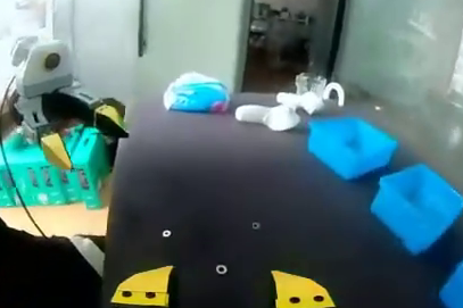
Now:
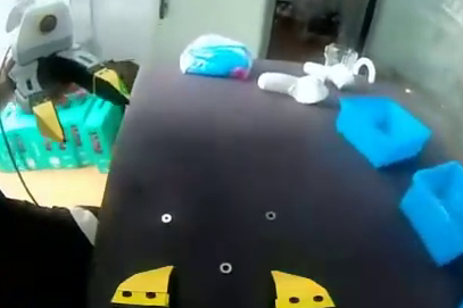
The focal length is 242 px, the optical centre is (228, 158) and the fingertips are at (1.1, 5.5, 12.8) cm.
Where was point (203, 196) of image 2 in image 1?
[195, 210]
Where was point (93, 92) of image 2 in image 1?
[94, 127]
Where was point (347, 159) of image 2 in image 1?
[321, 176]
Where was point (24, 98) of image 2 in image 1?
[32, 129]
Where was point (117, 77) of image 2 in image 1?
[116, 113]
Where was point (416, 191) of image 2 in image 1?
[385, 195]
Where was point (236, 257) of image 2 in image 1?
[231, 259]
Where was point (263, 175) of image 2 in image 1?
[246, 193]
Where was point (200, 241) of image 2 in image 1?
[196, 245]
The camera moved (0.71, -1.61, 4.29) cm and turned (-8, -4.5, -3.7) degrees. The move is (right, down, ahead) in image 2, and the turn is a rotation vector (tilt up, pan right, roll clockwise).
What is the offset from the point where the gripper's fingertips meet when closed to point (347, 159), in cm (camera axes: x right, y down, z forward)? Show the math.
In image 1: (321, 176)
Lens distortion: too large to triangulate
Estimated depth ≈ 31.8 cm
Right of the camera ≈ 17.1 cm
Down from the camera ≈ 0.1 cm
From the fingertips = (right, down, depth) − fingertips = (17.1, 0.1, 31.8) − (1.1, 5.5, 12.8) = (16.0, -5.4, 19.0) cm
Between the fingers? no
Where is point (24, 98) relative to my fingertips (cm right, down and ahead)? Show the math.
In image 1: (32, 129)
Lens distortion: too large to triangulate
Estimated depth ≈ 16.7 cm
Right of the camera ≈ -19.9 cm
Down from the camera ≈ -5.9 cm
From the fingertips = (right, down, depth) − fingertips = (-19.9, -5.9, 16.7) − (1.1, 5.5, 12.8) = (-21.0, -11.4, 3.9) cm
Between the fingers? no
